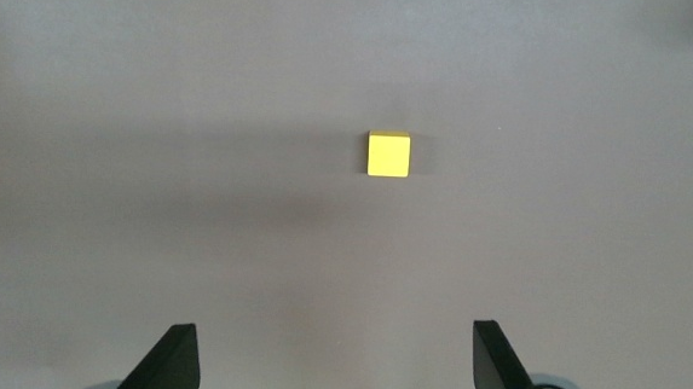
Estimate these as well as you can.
> how far do the fingers have to go forward to get to the yellow block at (x=390, y=146)
~40.6 cm
> Where does the yellow block at (x=390, y=146) sit laterally compared with the fingertips?
4.2 cm to the right
> Tell me the up/down offset of the yellow block at (x=390, y=146) relative to the end effector's line of sight in the wrist image.
2.9 cm up
